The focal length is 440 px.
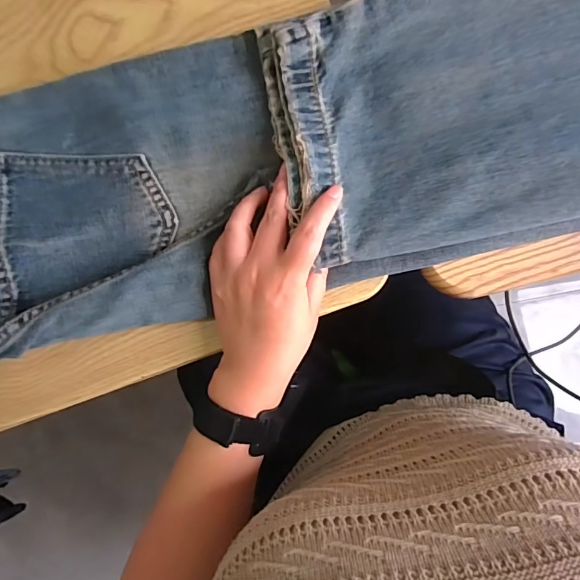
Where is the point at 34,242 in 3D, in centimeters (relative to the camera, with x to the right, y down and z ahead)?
(-19.5, -3.4, 35.2)

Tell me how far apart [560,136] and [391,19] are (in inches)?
5.95

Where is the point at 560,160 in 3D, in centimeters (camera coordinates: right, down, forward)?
(18.8, -8.8, 30.2)

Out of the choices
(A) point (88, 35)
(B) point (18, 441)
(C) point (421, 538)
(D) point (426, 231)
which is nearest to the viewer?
(C) point (421, 538)

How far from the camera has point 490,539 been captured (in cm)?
19.2

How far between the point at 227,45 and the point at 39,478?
114.7 centimetres

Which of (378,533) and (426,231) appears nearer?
(378,533)

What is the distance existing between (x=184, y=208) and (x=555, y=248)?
0.943ft

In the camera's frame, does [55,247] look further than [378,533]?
Yes

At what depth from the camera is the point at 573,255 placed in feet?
1.072

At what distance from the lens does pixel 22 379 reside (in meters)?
0.373

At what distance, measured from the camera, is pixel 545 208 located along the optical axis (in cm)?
29.7

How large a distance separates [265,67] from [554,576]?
1.205ft

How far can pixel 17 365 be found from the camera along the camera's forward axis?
14.66 inches

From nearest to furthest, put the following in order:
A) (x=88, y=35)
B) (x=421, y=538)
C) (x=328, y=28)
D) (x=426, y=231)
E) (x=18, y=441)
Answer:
(x=421, y=538) < (x=426, y=231) < (x=328, y=28) < (x=88, y=35) < (x=18, y=441)

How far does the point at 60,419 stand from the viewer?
110.1 centimetres

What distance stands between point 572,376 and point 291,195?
99.4 centimetres

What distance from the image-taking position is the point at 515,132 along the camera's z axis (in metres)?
0.314

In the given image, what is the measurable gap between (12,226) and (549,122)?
40.4 cm

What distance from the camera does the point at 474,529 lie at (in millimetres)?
199

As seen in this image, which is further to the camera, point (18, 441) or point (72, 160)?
point (18, 441)

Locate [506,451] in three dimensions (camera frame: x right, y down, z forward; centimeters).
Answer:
(12.0, 9.0, 23.3)

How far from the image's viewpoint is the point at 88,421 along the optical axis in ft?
3.704
